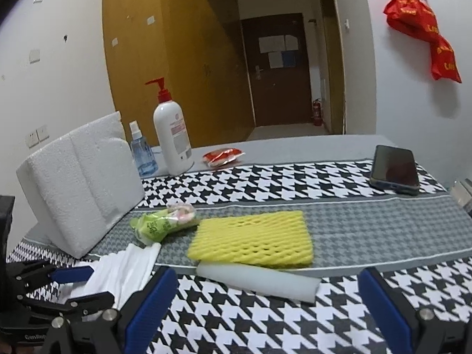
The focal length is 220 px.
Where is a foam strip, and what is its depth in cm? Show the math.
Position in the image: (260, 279)
Opposite edges: (255, 292), (259, 266)
Size in the image = sqrt((259 - 255)^2 + (292 - 266)^2) = 26 px
Real size: about 2.2 cm
Distance from the camera = focal length * real size / size in the image = 220 * 2.2 / 26 = 18.6 cm
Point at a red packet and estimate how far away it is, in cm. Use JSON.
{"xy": [222, 156], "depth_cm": 39.2}
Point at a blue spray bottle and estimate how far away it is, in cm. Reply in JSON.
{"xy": [142, 155], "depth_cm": 42.4}
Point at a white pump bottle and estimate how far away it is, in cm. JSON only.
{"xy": [172, 137], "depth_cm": 36.9}
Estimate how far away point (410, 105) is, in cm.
100.0
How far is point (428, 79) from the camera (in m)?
0.88
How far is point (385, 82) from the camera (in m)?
0.97
